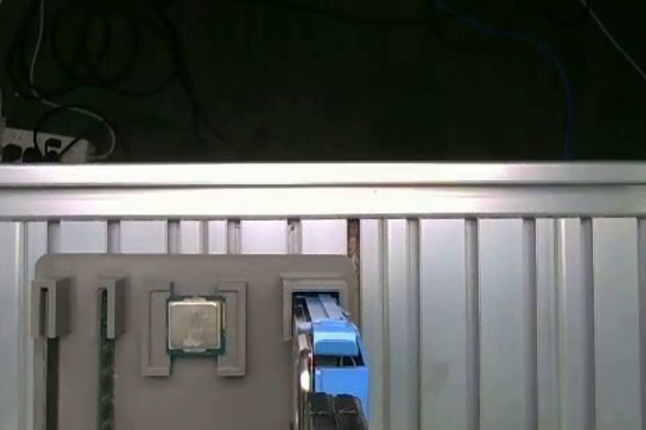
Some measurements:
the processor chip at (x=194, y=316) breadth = 34 millimetres.
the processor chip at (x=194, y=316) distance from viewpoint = 344 millimetres.
